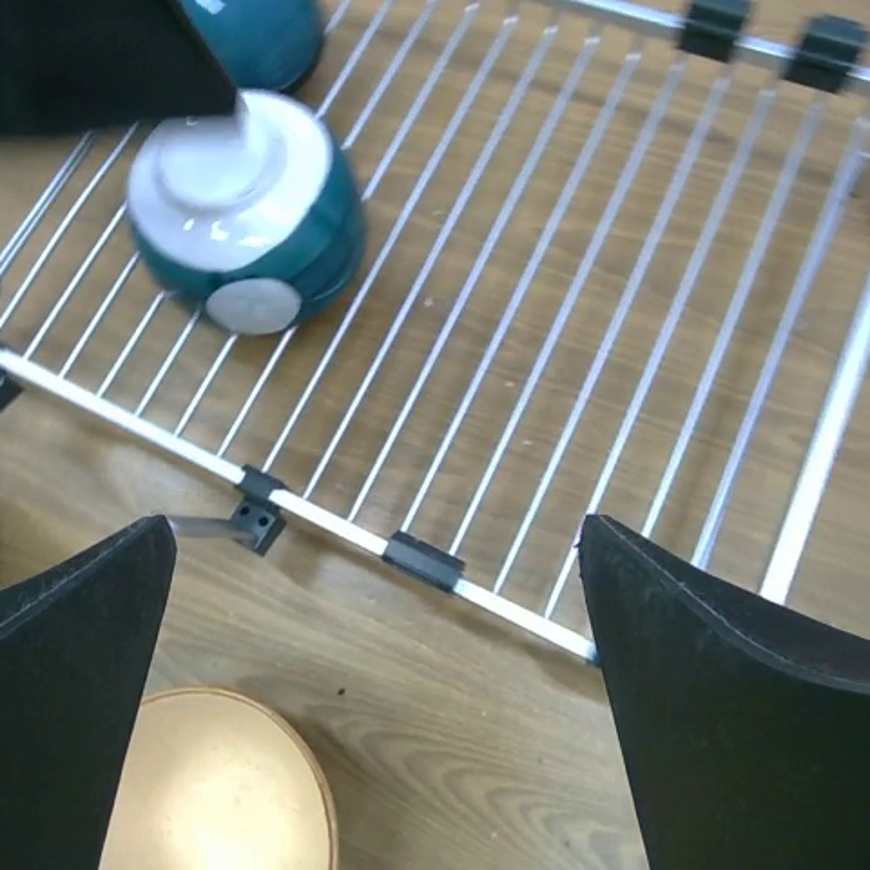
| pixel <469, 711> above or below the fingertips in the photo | below |
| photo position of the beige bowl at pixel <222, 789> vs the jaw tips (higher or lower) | lower |
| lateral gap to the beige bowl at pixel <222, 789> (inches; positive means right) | -3.0 |
